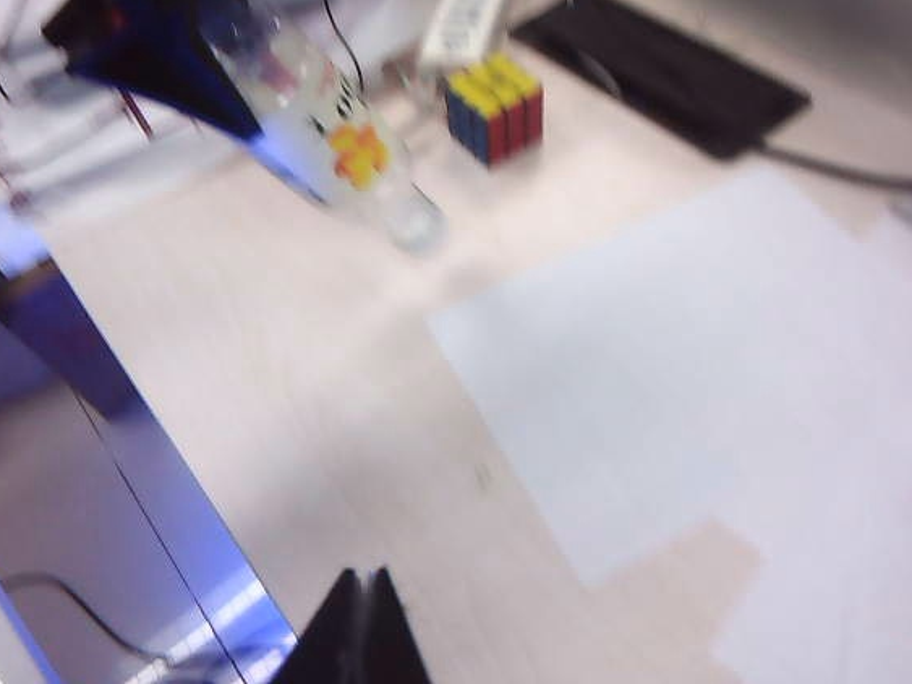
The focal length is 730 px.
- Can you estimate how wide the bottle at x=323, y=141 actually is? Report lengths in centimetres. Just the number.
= 6.0
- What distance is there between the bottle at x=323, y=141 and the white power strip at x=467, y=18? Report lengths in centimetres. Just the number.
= 35.1
